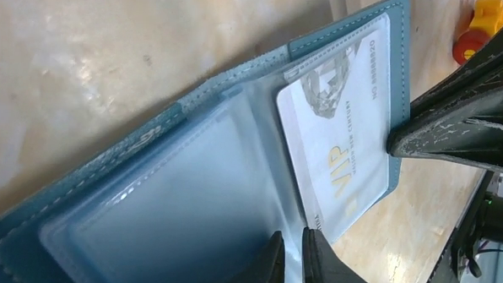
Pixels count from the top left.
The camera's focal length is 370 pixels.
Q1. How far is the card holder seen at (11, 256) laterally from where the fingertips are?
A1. 2.4 inches to the left

